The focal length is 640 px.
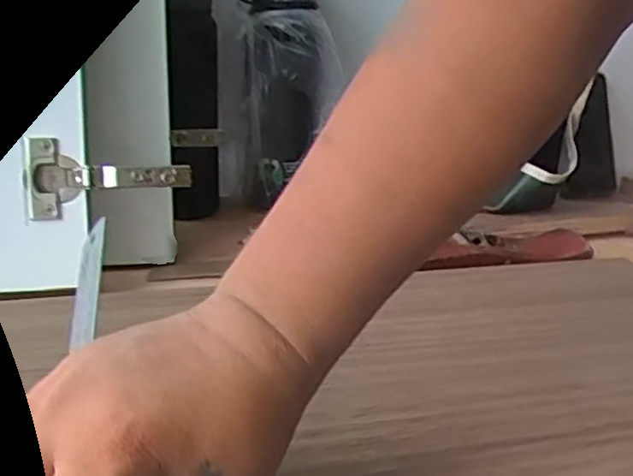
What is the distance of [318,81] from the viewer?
69.1cm

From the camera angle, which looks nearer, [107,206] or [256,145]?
[107,206]

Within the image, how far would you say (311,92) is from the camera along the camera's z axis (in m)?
0.700

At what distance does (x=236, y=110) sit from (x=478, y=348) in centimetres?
39.5

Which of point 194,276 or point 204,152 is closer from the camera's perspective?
point 194,276

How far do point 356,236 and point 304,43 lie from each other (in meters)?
0.459

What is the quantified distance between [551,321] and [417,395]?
14.7cm

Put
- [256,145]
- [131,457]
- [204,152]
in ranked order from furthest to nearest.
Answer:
[256,145], [204,152], [131,457]

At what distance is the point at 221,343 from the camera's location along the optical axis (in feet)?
0.769

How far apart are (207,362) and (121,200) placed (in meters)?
0.316

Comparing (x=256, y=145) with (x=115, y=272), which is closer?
(x=115, y=272)

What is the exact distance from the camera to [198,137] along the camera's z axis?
2.042 feet

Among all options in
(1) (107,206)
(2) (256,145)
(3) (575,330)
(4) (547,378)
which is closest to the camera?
(4) (547,378)

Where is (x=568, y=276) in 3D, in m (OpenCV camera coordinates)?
(0.215, 0.032, 0.549)

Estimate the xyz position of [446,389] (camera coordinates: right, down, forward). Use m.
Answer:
(0.078, 0.091, 0.390)

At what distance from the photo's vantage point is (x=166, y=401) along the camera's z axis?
0.676 ft

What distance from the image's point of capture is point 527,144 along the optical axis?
278mm

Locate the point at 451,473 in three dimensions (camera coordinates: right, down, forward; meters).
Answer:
(0.068, 0.118, 0.324)

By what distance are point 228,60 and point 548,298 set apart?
0.382m

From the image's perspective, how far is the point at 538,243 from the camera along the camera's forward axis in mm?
603

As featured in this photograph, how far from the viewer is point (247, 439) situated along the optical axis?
217 millimetres

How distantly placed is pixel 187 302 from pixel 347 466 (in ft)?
0.672

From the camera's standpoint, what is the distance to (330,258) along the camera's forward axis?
24.7 centimetres
